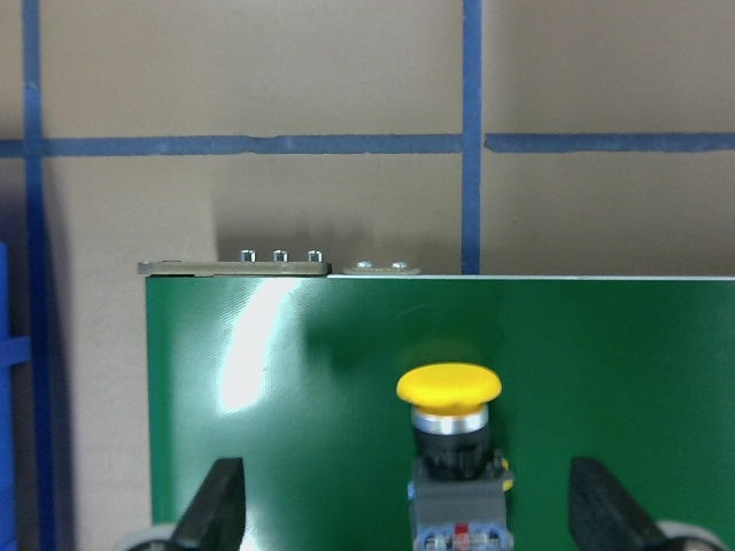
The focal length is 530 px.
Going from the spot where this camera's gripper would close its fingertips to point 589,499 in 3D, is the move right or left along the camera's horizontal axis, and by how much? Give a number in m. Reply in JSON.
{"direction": "right", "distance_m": 0.042}

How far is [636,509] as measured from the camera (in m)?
0.117

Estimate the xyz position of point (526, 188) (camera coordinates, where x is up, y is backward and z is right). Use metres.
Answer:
(0.048, -0.295, 0.086)

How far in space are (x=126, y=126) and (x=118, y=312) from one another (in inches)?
4.18

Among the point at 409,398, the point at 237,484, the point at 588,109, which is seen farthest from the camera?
the point at 588,109

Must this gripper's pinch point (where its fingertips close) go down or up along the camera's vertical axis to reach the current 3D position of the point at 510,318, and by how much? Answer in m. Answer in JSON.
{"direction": "up", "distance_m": 0.039}

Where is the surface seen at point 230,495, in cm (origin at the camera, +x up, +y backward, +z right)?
(-5.5, -13.1, -3.5)

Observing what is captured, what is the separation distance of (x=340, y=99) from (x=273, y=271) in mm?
118

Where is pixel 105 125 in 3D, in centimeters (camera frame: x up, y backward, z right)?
(8.5, -30.1, -15.2)

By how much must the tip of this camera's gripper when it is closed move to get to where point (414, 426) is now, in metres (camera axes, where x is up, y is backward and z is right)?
(-0.008, -0.071, 0.006)

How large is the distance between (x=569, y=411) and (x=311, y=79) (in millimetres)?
217

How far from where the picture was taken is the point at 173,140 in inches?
11.81

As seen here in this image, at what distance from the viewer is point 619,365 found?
0.754ft

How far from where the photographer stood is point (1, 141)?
0.303 meters

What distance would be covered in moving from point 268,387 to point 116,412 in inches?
5.09

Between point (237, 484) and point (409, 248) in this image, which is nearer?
point (237, 484)

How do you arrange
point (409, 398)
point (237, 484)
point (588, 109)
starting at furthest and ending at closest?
point (588, 109) → point (409, 398) → point (237, 484)

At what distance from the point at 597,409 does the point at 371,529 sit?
0.112m

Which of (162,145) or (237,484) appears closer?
(237,484)

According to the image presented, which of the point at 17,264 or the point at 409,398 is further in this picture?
the point at 17,264

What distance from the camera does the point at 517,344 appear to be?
0.755 feet

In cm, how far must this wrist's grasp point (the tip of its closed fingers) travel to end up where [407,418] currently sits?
7.2

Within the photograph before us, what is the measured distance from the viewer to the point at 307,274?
23.4cm

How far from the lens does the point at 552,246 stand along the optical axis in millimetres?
296

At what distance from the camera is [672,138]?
292mm

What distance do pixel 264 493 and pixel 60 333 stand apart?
163mm

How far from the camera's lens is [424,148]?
0.971 ft
